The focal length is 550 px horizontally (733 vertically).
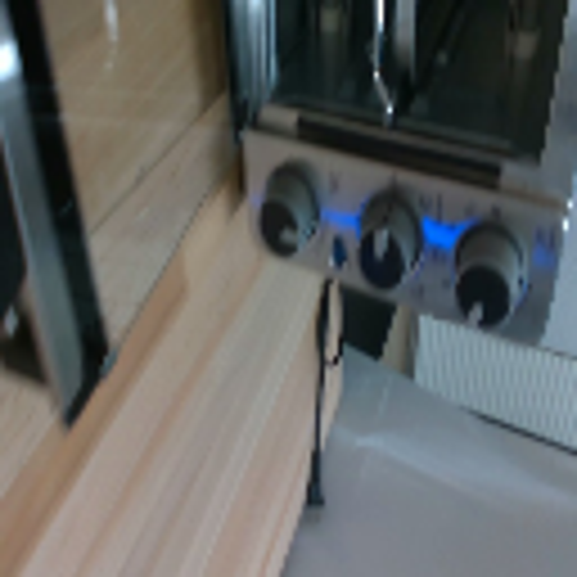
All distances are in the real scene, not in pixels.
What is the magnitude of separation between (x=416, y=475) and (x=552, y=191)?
545 mm

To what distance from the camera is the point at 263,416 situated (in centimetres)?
53.6

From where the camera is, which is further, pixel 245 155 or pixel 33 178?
pixel 245 155

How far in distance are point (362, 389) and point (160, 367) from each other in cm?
56.5

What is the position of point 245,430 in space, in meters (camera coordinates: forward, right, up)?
(0.499, -0.039, -0.096)

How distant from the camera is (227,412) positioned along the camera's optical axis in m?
0.454

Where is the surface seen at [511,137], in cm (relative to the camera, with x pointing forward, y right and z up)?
(30.9, 12.2, 6.2)

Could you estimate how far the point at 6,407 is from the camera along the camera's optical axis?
0.757 ft

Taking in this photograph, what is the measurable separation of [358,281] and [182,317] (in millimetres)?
115

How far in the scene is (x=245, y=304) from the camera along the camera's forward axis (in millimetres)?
451

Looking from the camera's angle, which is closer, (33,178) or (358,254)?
(33,178)

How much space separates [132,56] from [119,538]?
0.205 m

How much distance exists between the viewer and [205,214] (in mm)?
365

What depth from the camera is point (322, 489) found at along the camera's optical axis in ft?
2.482

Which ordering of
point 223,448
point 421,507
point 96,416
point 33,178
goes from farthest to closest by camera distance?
point 421,507
point 223,448
point 96,416
point 33,178

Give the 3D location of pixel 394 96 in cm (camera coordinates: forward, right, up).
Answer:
(33.2, 6.2, 8.5)

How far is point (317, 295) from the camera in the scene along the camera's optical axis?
0.641 metres

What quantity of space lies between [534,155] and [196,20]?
0.627 feet

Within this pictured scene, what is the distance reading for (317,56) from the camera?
1.243ft

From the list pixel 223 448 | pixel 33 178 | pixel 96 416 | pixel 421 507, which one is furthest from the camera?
pixel 421 507

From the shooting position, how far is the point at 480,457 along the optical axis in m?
0.808

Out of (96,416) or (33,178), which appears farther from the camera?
(96,416)

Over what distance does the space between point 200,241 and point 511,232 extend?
0.619 feet
